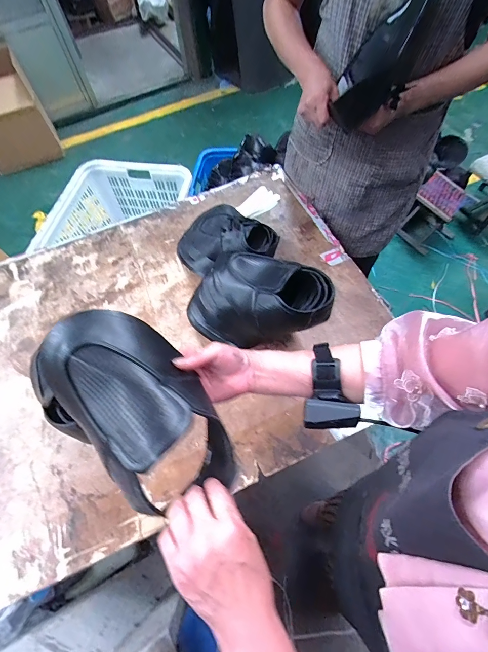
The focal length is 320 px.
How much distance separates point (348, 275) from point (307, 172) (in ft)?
1.065

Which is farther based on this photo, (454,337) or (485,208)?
(485,208)

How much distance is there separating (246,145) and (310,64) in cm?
93.5

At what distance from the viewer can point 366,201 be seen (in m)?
0.878

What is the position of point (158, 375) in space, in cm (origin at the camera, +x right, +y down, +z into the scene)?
(-9.4, 5.5, 35.2)

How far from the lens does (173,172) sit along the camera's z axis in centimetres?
155.4

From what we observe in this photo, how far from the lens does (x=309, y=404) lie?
40.0 cm

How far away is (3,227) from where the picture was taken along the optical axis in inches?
80.26

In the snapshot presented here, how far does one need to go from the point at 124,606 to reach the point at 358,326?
0.756 m

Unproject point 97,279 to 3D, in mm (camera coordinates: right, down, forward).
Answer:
(-399, -126, 872)

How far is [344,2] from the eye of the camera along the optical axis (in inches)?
22.63

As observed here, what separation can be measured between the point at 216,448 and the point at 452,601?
25.8 cm

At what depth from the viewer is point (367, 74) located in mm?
587

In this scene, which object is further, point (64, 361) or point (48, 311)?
point (48, 311)

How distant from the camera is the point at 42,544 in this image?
0.597 meters

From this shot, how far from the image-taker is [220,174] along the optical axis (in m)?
1.560

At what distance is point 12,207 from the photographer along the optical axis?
2.126 metres

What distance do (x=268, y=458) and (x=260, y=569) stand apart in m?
0.365

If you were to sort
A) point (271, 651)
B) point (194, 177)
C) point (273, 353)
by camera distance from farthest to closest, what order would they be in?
point (194, 177)
point (273, 353)
point (271, 651)

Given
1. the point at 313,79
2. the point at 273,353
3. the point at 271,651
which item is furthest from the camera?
the point at 313,79

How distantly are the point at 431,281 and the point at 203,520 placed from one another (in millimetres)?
1663

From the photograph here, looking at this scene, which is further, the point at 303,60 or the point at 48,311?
the point at 48,311

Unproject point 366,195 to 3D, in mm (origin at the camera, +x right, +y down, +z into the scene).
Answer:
(330, -350, 863)
